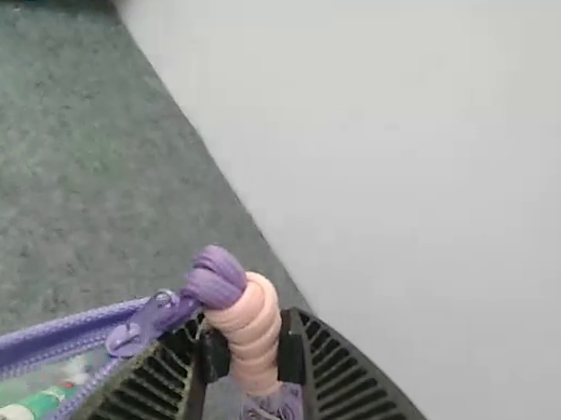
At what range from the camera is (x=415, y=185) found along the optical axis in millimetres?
449

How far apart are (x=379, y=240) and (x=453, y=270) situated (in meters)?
0.075

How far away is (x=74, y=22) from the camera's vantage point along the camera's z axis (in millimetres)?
562

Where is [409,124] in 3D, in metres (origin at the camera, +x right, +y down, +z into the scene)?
(0.114, -0.076, 0.437)

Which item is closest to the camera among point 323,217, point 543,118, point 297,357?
point 297,357

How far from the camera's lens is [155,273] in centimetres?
45.0

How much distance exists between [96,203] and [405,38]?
12.20 inches

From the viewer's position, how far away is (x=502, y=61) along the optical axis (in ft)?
1.254

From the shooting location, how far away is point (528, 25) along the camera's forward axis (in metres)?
0.366

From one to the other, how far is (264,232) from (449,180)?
0.223 metres

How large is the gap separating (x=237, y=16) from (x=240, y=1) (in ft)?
0.049

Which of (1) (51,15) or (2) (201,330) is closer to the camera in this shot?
(2) (201,330)

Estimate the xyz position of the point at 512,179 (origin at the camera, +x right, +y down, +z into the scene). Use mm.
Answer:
(189, -25, 403)

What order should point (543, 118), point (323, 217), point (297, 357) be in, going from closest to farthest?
point (297, 357) → point (543, 118) → point (323, 217)

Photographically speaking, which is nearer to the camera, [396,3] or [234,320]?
[234,320]

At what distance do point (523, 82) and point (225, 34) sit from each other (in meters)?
0.300

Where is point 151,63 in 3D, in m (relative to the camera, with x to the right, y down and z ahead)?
(-0.158, -0.181, 0.609)

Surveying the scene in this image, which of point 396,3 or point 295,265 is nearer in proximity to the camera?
point 396,3

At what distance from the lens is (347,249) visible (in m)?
0.515

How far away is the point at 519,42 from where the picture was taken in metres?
0.372

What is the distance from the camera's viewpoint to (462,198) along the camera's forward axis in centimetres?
42.9

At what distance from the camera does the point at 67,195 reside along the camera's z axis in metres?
0.441

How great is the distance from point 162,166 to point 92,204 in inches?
3.81
